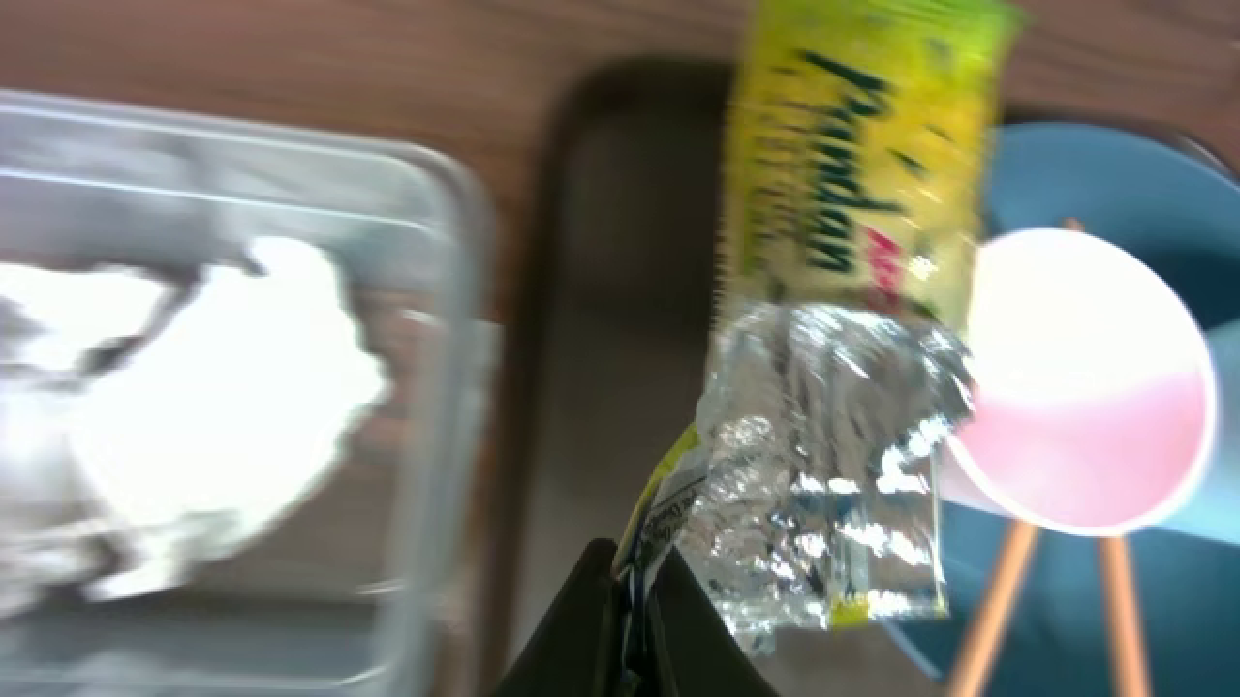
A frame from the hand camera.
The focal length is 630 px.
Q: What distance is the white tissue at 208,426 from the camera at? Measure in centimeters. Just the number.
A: 19.3
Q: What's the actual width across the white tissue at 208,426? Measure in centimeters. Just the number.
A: 9.7
